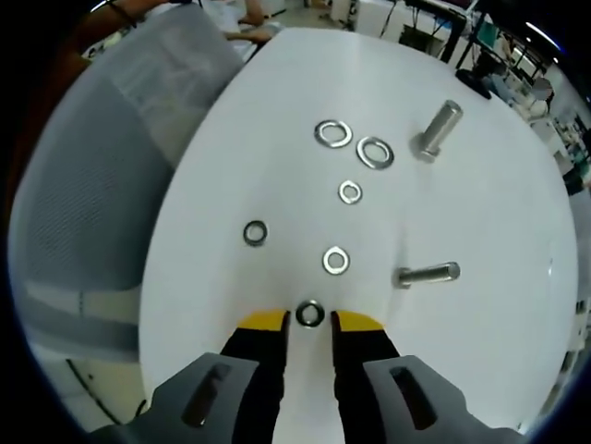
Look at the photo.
Is the small bolt at x=427, y=274 in front of point x=196, y=192, as seen from the camera? Answer yes or no. Not visible? Then just say "n/a".
=> yes
Estimate the distance between the camera and point x=232, y=143. Give it in m. Leave out the unit.
=> 0.165
Find the depth of point x=419, y=92. Give it in m. Leave out the unit.
=> 0.193
